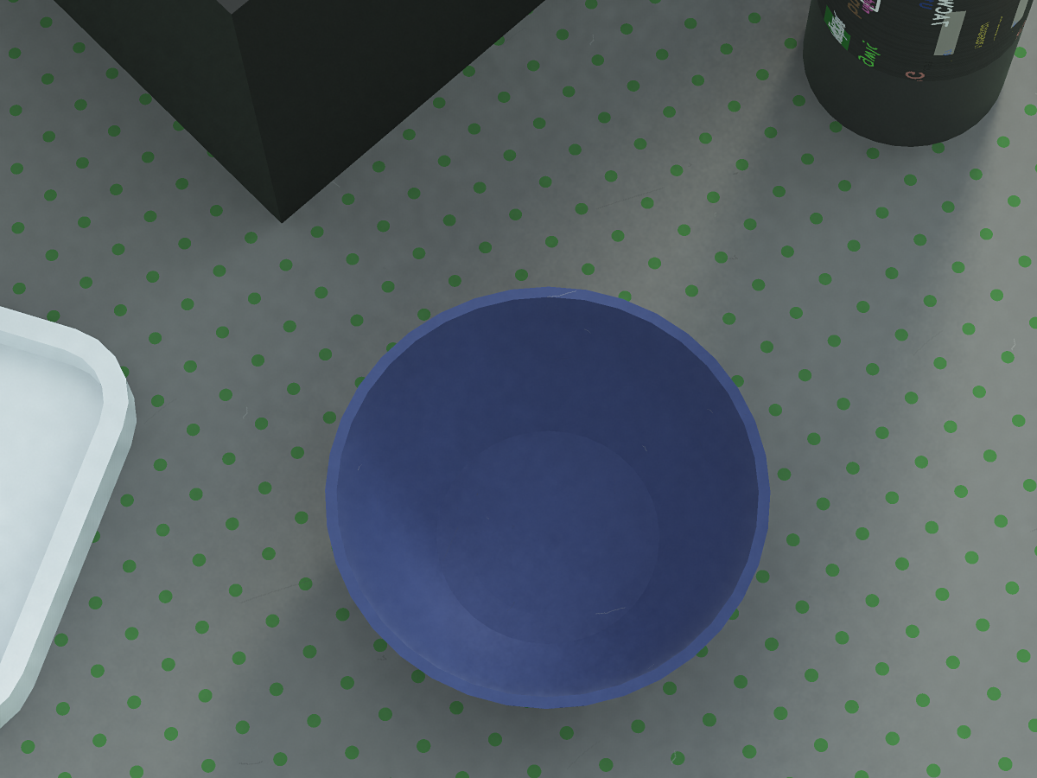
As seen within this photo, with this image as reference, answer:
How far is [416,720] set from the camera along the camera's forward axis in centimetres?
66.9

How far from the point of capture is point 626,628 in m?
0.669

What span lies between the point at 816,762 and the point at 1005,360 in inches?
5.02

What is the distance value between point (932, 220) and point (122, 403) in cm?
23.5

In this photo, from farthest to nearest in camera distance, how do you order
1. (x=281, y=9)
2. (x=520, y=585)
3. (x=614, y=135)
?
(x=614, y=135) → (x=520, y=585) → (x=281, y=9)

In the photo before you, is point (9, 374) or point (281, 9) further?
point (9, 374)

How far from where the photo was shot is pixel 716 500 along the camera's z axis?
2.194ft

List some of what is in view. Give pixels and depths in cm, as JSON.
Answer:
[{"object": "bowl", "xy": [547, 497], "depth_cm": 68.7}]

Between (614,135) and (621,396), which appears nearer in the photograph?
(621,396)

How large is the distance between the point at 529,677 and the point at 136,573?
0.114 m

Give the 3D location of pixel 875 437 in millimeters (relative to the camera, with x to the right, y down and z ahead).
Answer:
(99, 14, 696)

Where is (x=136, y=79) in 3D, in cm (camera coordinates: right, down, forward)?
(-11.2, -9.1, 73.8)

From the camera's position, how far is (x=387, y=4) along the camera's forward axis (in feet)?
2.200

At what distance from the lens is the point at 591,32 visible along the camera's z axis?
743mm

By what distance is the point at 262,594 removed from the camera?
2.237 ft

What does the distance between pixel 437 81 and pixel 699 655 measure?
186mm

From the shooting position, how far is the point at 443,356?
67.4cm

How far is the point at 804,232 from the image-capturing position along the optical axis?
719 mm
